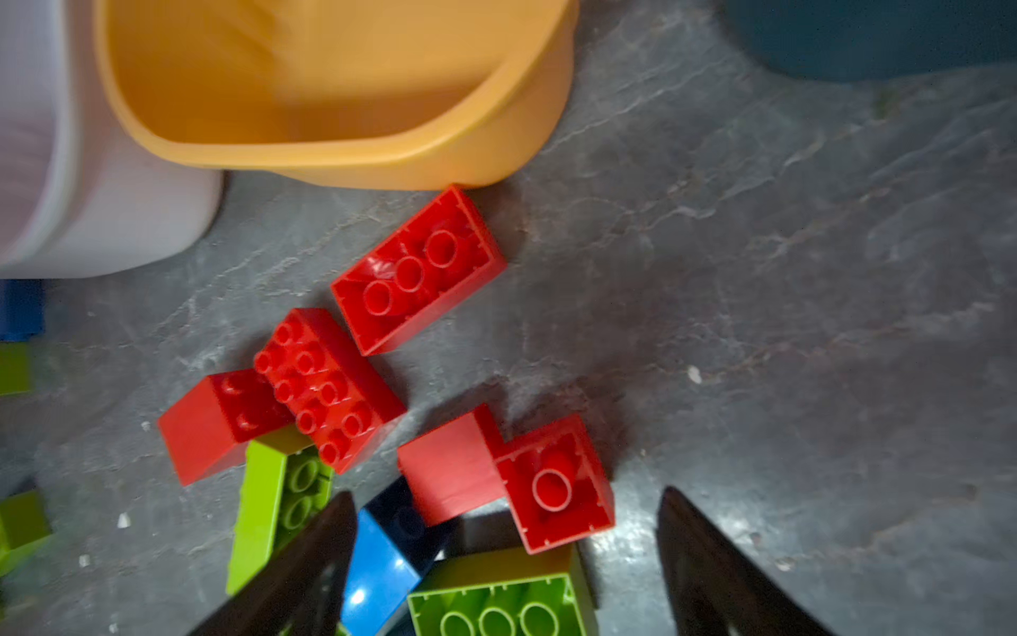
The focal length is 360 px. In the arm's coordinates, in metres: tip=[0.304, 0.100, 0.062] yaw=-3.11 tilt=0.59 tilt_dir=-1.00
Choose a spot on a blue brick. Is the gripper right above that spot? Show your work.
Blue brick: at (385, 562)
Spot straight below the gripper: (529, 464)
Gap right in the image ≈ -0.050 m
Gap up in the image ≈ -0.033 m
Image right, in the arm's axes = (cos(yaw), sin(yaw)) = (cos(-3.11), sin(-3.11)) = (-1.000, -0.032)
Image up, in the arm's axes = (-sin(yaw), cos(yaw)) = (0.032, -1.000)
Move = gap right × image right + gap up × image up = -0.050 × (-1.000, -0.032) + (-0.033) × (0.032, -1.000) = (0.049, 0.035) m
New position = tip + move = (0.304, 0.100) + (0.049, 0.035) = (0.353, 0.135) m
Distance to move = √(0.049² + 0.035²) = 0.060 m
Lined up (within 0.02 m)? 0.060 ≥ 0.02, so no
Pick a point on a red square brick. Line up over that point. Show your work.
Red square brick: at (555, 488)
Spot straight below the gripper: (529, 464)
Gap right in the image ≈ 0.010 m
Gap up in the image ≈ -0.006 m
Image right, in the arm's axes = (cos(yaw), sin(yaw)) = (cos(-3.11), sin(-3.11)) = (-1.000, -0.032)
Image up, in the arm's axes = (-sin(yaw), cos(yaw)) = (0.032, -1.000)
Move = gap right × image right + gap up × image up = 0.010 × (-1.000, -0.032) + (-0.006) × (0.032, -1.000) = (-0.010, 0.006) m
New position = tip + move = (0.304, 0.100) + (-0.010, 0.006) = (0.294, 0.106) m
Distance to move = √((-0.010)² + 0.006²) = 0.012 m
Lined up before the move (within 0.02 m)? 0.012 < 0.02, so yes
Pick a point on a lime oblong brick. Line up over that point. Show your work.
Lime oblong brick: at (501, 600)
Spot straight below the gripper: (529, 464)
Gap right in the image ≈ -0.012 m
Gap up in the image ≈ -0.048 m
Image right, in the arm's axes = (cos(yaw), sin(yaw)) = (cos(-3.11), sin(-3.11)) = (-1.000, -0.032)
Image up, in the arm's axes = (-sin(yaw), cos(yaw)) = (0.032, -1.000)
Move = gap right × image right + gap up × image up = -0.012 × (-1.000, -0.032) + (-0.048) × (0.032, -1.000) = (0.010, 0.048) m
New position = tip + move = (0.304, 0.100) + (0.010, 0.048) = (0.314, 0.148) m
Distance to move = √(0.010² + 0.048²) = 0.049 m
Lined up before the move (within 0.02 m)? 0.049 ≥ 0.02, so no
